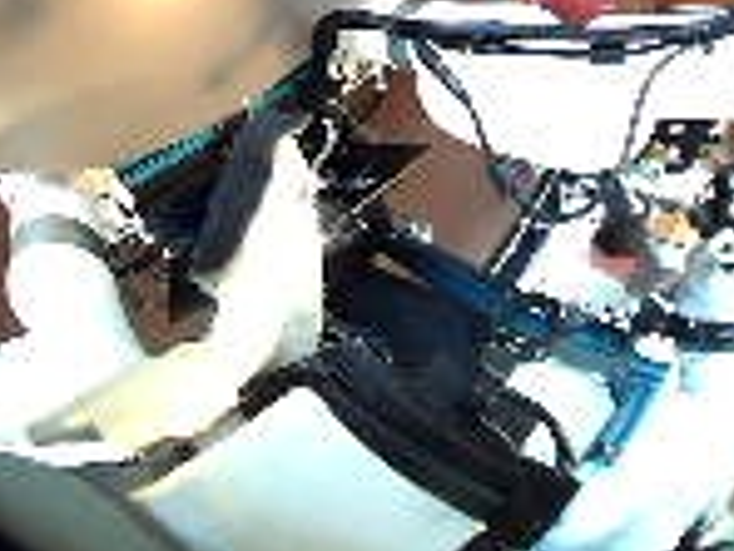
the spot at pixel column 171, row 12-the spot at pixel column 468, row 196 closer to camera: the spot at pixel column 171, row 12
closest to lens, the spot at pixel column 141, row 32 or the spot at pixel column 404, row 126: the spot at pixel column 141, row 32
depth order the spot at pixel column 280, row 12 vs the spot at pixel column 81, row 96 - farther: the spot at pixel column 280, row 12
